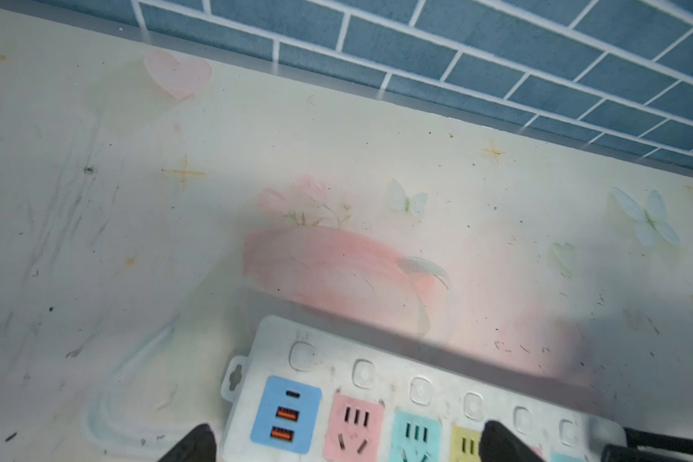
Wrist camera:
1. Are my finger tips less than 5.7 centimeters off from the pale blue rounded socket block at (417, 431)? True or false?
False
2. Fingertips: closer than 6 centimeters to the white power strip at (346, 415)? True or false?
False
